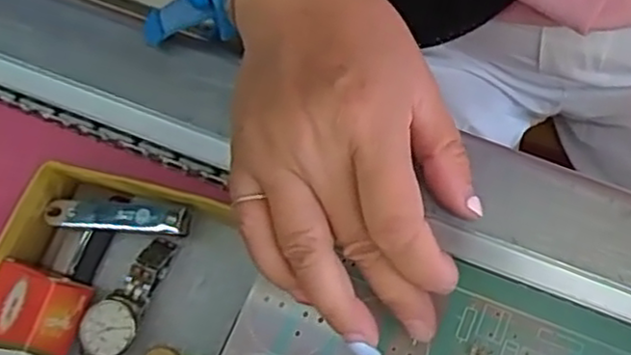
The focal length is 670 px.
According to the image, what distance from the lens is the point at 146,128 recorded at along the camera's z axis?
300 millimetres

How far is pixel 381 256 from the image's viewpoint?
0.235 metres

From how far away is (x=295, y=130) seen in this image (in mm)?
229

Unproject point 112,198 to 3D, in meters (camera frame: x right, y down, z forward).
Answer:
(-0.102, 0.010, 0.383)

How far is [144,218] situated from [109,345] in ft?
0.203

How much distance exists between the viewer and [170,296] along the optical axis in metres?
0.365

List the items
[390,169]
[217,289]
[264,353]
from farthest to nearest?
[217,289], [264,353], [390,169]

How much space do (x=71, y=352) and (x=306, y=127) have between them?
20.2cm

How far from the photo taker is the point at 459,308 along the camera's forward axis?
0.844 ft

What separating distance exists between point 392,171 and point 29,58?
176mm

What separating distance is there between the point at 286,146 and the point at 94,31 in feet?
0.428

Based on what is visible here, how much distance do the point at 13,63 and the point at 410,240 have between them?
0.636ft

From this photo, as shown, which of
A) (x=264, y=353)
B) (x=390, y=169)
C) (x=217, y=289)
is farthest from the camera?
(x=217, y=289)

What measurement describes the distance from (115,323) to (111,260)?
0.037m

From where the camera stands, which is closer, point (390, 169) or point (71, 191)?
point (390, 169)

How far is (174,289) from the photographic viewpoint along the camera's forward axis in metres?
0.366

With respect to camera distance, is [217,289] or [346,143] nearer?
[346,143]

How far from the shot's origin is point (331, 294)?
0.236 m

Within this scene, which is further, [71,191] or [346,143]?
[71,191]

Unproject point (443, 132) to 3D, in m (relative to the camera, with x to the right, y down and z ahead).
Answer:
(0.048, -0.017, 0.245)

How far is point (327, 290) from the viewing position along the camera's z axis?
23.6cm

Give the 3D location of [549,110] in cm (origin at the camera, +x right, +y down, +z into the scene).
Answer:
(16.6, -4.7, 45.6)

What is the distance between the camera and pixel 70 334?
1.187ft
